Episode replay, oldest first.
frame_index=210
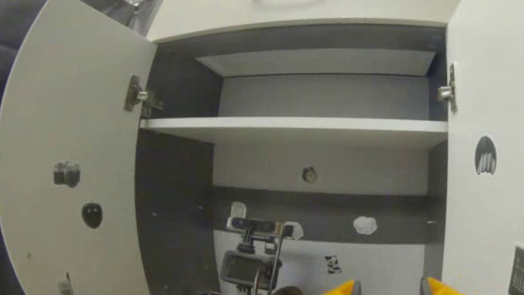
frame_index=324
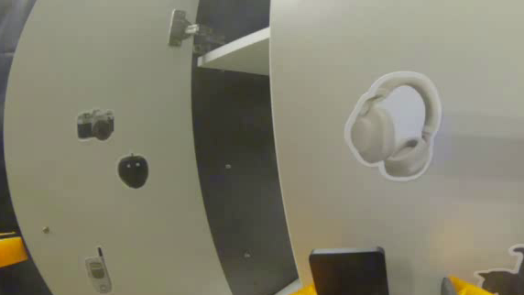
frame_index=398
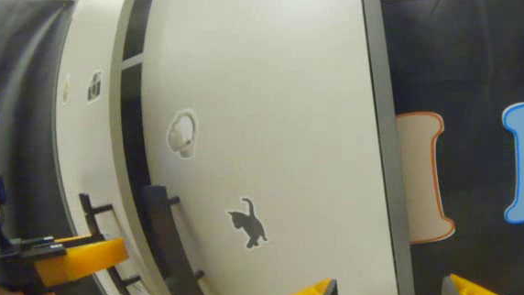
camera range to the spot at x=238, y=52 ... 27.8 cm
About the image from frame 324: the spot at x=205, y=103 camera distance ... 42.3 cm
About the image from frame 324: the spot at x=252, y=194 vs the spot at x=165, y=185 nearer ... The spot at x=165, y=185
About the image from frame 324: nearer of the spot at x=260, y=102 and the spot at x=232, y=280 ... The spot at x=232, y=280
